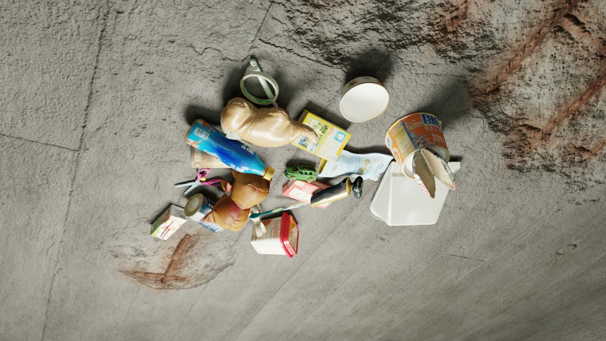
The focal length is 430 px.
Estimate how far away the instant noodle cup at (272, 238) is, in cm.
133.0
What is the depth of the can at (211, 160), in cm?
107.5
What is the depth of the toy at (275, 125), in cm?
99.2
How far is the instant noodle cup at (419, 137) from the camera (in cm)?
110.8
